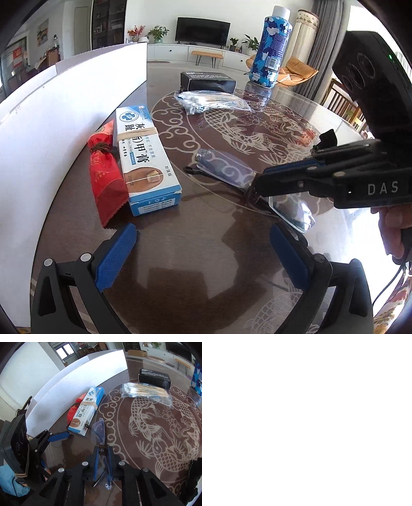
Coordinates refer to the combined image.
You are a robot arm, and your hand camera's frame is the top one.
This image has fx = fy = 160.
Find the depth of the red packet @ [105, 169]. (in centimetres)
about 11.2 centimetres
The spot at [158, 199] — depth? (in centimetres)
about 11.5 centimetres
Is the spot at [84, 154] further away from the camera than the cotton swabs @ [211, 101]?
nope
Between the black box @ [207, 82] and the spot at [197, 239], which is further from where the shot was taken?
the black box @ [207, 82]
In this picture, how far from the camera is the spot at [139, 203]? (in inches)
about 4.3 inches
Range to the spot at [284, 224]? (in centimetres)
about 13.8 centimetres
